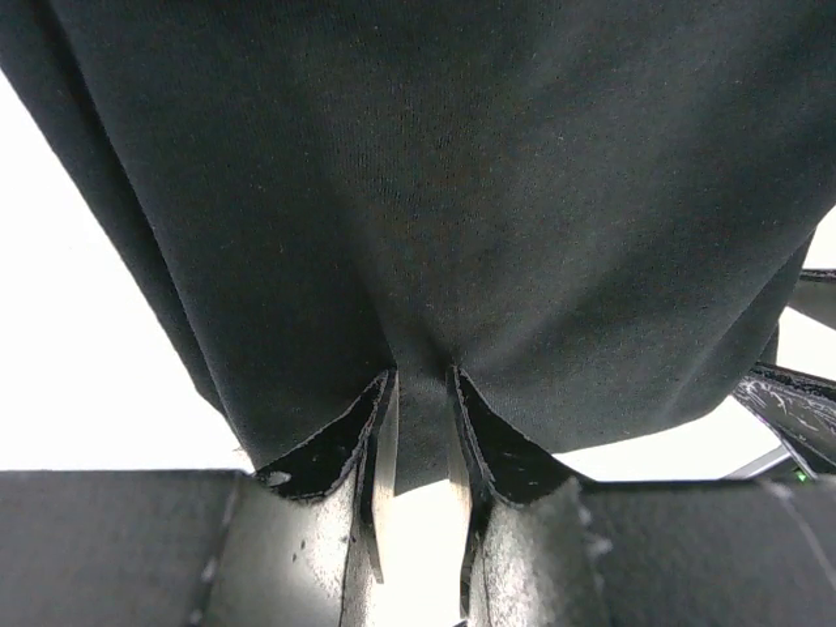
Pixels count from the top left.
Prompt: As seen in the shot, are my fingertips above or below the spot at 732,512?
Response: Above.

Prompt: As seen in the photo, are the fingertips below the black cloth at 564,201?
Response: Yes.

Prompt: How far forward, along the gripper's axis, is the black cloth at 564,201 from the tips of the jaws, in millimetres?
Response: Around 17 millimetres.

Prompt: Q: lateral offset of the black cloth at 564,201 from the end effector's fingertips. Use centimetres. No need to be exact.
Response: Right 3 centimetres.

